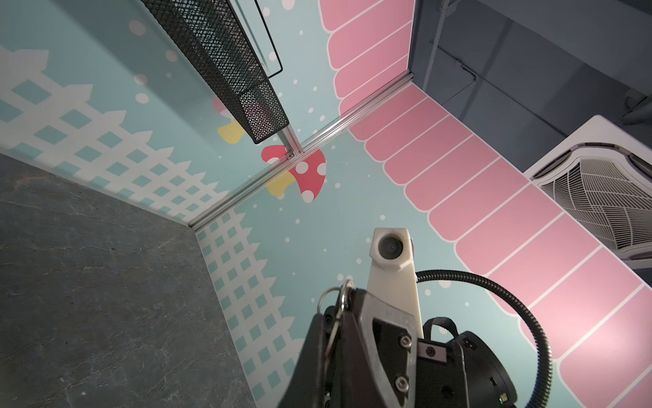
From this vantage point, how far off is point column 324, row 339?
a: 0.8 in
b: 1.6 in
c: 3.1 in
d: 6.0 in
c

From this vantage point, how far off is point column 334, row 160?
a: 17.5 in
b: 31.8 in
b

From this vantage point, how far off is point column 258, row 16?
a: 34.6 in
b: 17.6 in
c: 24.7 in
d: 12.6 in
b

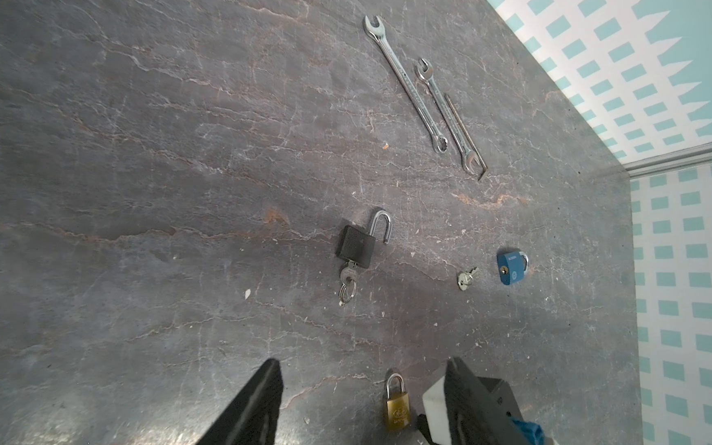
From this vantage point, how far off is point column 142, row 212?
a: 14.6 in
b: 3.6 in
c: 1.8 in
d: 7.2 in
d

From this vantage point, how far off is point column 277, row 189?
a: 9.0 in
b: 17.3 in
a

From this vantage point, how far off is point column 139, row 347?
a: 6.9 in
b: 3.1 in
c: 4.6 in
a

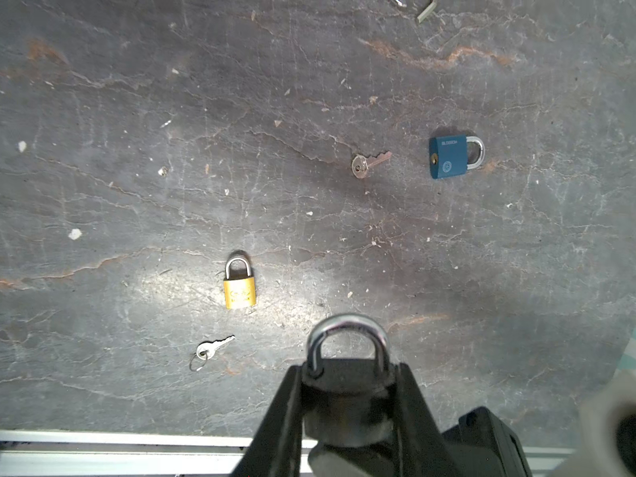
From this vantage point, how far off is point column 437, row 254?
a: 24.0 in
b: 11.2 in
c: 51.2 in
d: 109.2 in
b

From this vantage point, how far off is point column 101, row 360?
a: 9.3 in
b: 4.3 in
a

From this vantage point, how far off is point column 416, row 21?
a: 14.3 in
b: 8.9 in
b

